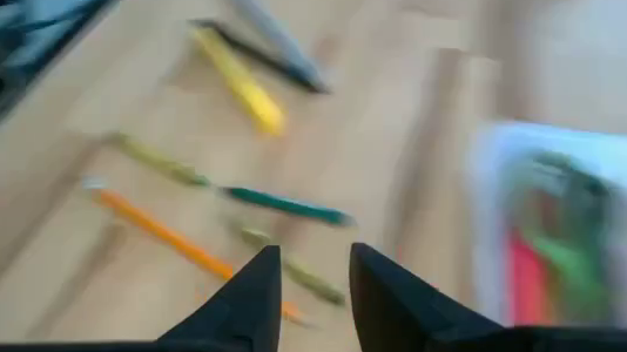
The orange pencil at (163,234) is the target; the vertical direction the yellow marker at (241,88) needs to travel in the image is down.
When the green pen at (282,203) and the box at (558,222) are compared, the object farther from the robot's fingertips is the box.
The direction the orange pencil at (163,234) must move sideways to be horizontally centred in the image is right.
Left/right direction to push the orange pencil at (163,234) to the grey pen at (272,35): right.
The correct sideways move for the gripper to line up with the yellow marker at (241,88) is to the left.
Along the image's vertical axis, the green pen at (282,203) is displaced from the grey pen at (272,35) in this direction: down.
